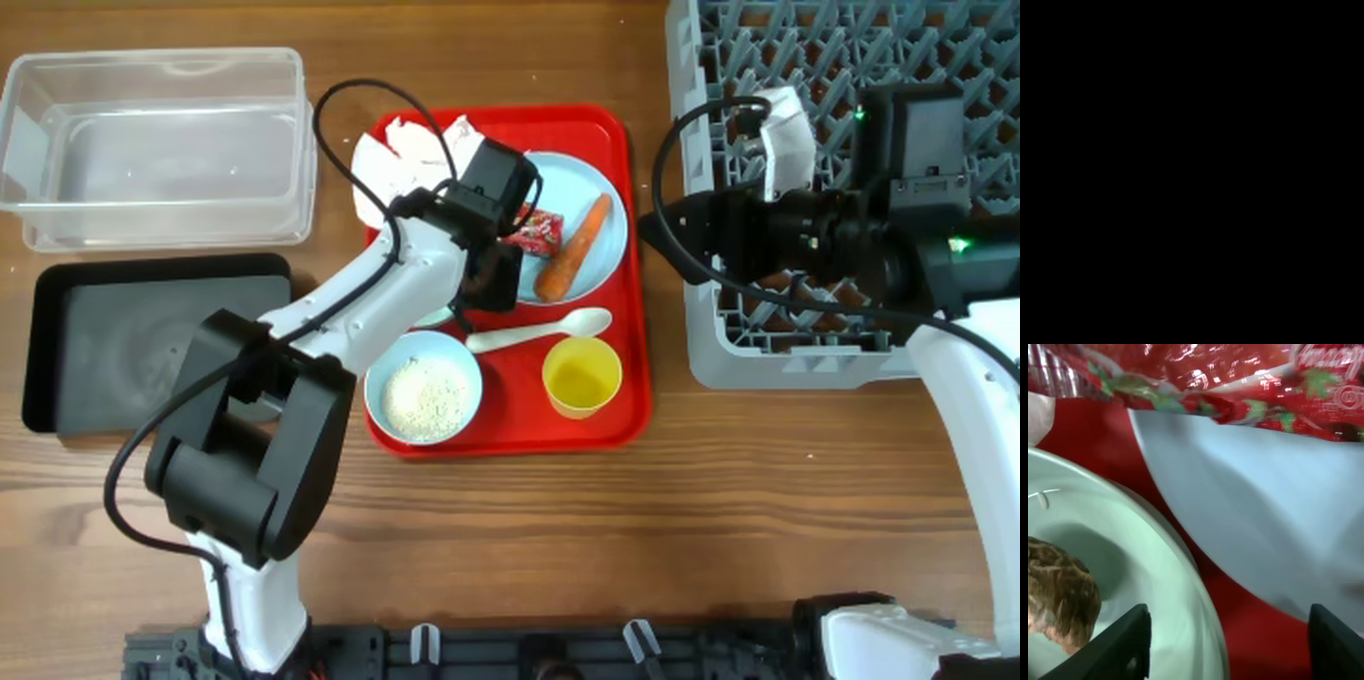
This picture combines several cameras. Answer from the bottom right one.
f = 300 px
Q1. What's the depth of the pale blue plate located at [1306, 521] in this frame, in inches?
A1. The camera sees the pale blue plate located at [1306, 521] at a depth of 4.2 inches.

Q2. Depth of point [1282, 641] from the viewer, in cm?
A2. From where the picture was taken, point [1282, 641] is about 12.0 centimetres away.

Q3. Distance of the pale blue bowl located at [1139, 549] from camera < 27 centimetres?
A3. yes

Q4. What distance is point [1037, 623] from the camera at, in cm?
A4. Seen from the camera, point [1037, 623] lies at a depth of 8.8 centimetres.

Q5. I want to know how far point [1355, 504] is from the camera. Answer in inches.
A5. From the lens, point [1355, 504] is about 4.1 inches away.

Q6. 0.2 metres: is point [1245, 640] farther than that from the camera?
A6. no

